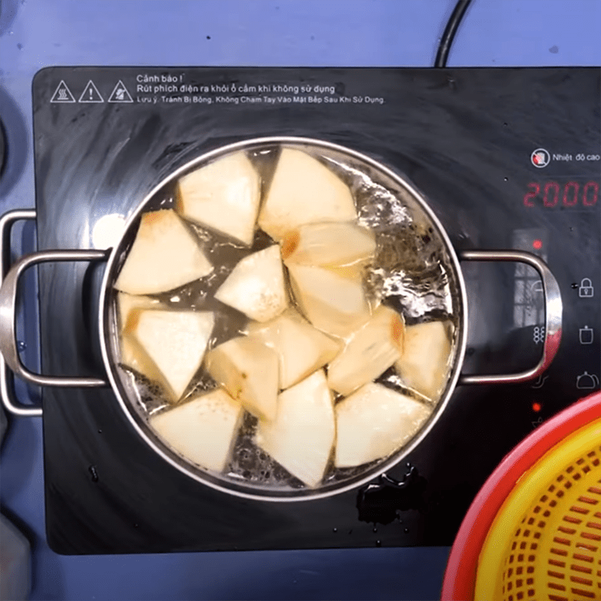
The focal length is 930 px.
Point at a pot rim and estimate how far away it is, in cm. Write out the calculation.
Position in the image: (264, 490)
Edge pixels: (165, 457), (418, 190)
Size in the image = √((418 - 165)² + (457 - 190)²) = 368 px
True size ≈ 23.8 cm
Depth = focal length × true size / size in the image = 930 × 23.8 / 368 = 60.1 cm
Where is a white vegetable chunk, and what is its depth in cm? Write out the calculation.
Position in the image: (301, 430)
Edge pixels: (295, 475), (312, 374)
Size in the image = √((312 - 295)² + (475 - 374)²) = 102 px
True size ≈ 6.8 cm
Depth = focal length × true size / size in the image = 930 × 6.8 / 102 = 62.0 cm
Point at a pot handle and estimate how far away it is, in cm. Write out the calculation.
Position in the image: (549, 313)
Edge pixels: (522, 253), (530, 379)
Size in the image = √((530 - 522)² + (379 - 253)²) = 126 px
True size ≈ 8.1 cm
Depth = focal length × true size / size in the image = 930 × 8.1 / 126 = 59.8 cm
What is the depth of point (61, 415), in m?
0.642
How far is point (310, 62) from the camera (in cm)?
64.2
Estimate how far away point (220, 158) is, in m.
0.609
